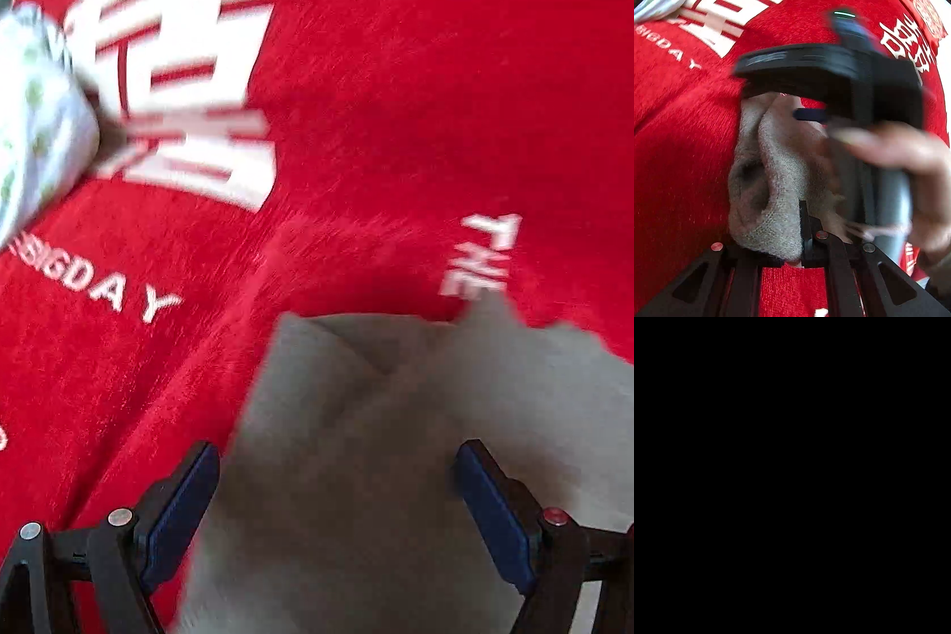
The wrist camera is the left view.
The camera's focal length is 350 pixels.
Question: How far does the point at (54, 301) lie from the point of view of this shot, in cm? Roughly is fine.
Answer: 21 centimetres

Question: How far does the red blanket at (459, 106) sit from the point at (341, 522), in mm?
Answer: 210 millimetres

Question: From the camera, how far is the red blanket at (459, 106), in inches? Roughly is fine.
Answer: 6 inches

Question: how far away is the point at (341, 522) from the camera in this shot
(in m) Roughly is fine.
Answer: 0.11 metres

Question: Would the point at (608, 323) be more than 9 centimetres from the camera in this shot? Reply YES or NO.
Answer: YES

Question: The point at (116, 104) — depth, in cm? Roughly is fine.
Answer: 28 centimetres

